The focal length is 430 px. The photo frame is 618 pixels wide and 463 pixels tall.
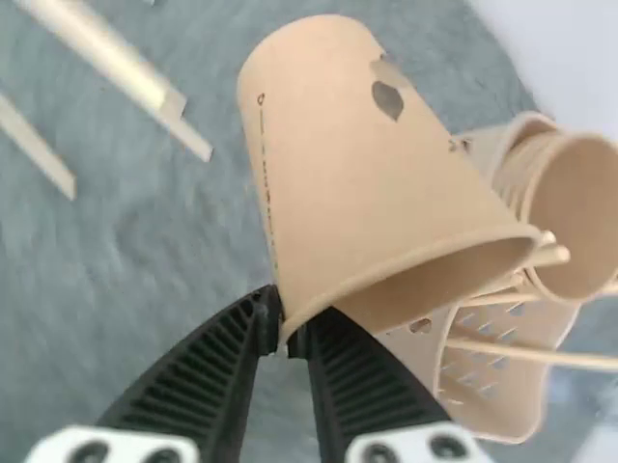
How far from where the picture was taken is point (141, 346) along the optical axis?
0.937 feet

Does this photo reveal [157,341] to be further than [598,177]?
Yes

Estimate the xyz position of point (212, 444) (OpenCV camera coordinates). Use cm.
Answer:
(-1.9, 3.8, 7.7)

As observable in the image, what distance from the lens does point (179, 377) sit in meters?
0.09

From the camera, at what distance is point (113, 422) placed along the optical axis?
7.9 cm

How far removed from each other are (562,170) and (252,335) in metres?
0.18

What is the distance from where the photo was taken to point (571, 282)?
216mm

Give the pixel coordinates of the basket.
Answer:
(483, 395)

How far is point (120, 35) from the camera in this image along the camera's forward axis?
0.27 m

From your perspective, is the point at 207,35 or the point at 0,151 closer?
the point at 0,151

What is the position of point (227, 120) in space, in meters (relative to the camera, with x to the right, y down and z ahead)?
(-0.063, -0.077, 0.299)

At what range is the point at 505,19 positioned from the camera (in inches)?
14.57

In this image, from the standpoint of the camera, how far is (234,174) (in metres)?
0.30

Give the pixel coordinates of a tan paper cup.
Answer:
[367, 184]

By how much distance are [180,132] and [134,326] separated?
0.13 m

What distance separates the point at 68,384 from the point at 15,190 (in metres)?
0.12

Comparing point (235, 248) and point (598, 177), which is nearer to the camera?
point (598, 177)

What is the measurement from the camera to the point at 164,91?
27.9 centimetres

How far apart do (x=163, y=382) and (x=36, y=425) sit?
0.24 metres
